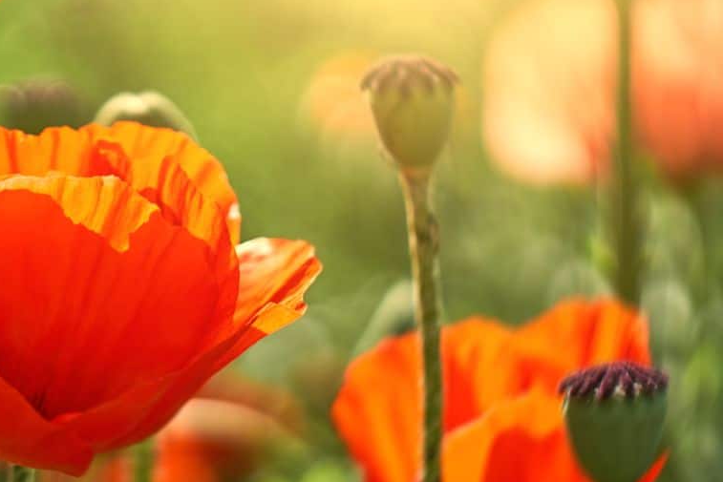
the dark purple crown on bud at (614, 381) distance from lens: 48cm
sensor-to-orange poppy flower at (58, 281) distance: 48cm
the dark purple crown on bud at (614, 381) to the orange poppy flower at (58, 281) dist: 10cm
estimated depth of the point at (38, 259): 49cm
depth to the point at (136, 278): 48cm
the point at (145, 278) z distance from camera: 48cm
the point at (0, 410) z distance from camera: 47cm
